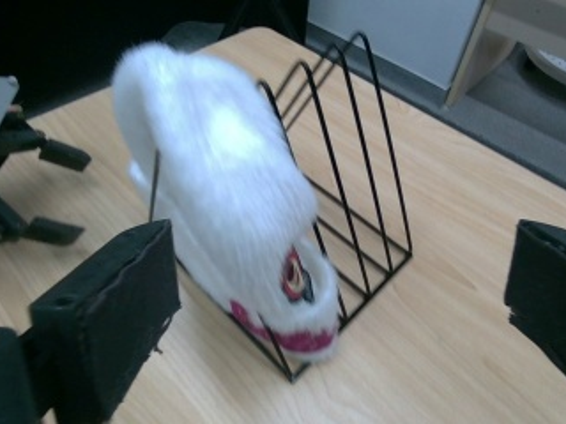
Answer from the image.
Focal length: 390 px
Operator: How far into the scene is pixel (x=466, y=333), counting from the camera (millimeters)? Answer in JSON.
Robot: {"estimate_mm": 307}
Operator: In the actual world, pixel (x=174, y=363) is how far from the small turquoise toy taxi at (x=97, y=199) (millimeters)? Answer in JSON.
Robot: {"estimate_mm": null}
Operator: depth of the cap at (x=227, y=196)
Give it in millimeters. Answer in JSON.
Robot: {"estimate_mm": 183}
Operator: Need to know how much deeper pixel (x=558, y=39) is than pixel (x=467, y=331). Give it in millimeters. Answer in JSON.
Robot: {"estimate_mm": 789}
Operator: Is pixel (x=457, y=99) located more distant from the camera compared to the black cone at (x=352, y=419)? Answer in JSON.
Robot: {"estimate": null}
